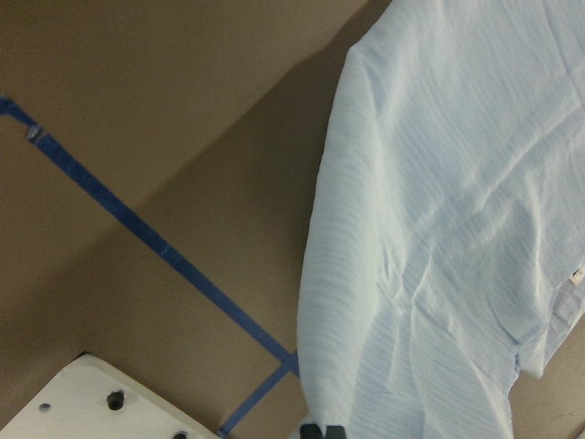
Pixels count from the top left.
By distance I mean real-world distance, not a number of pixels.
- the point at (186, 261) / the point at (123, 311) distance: 5.3 cm
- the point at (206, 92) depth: 26.2 cm
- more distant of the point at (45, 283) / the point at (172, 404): the point at (172, 404)
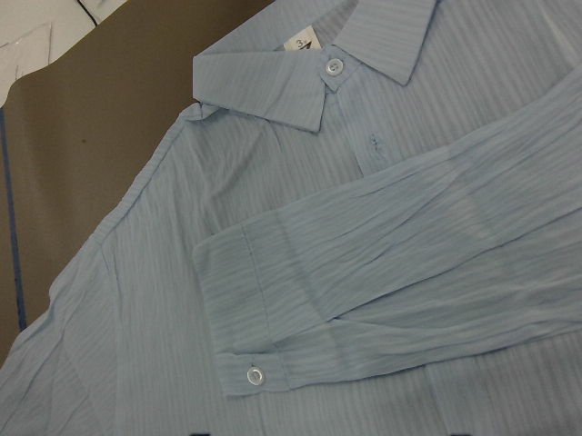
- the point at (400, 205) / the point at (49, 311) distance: 33.0 cm
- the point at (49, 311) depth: 38.6 cm
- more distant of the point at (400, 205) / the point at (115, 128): the point at (115, 128)
